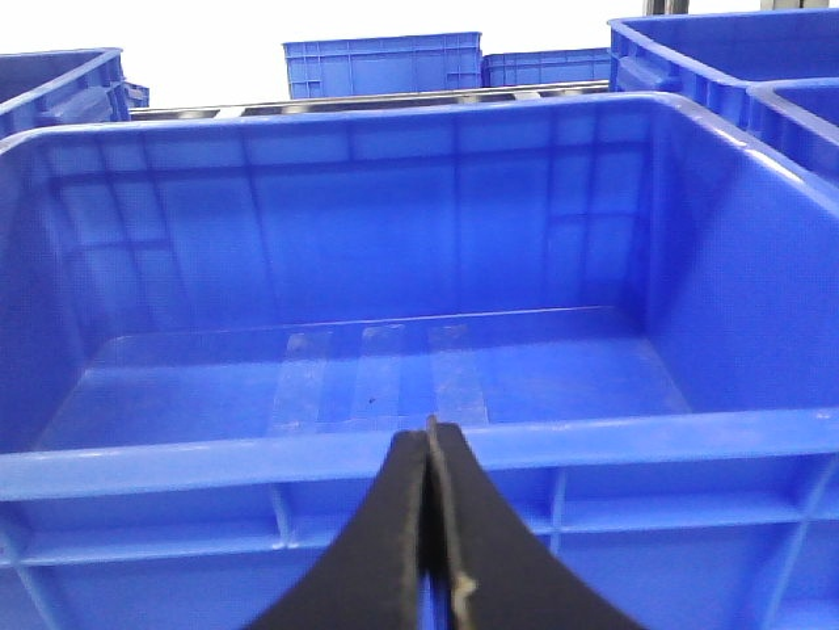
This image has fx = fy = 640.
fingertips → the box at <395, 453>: 0.019 meters
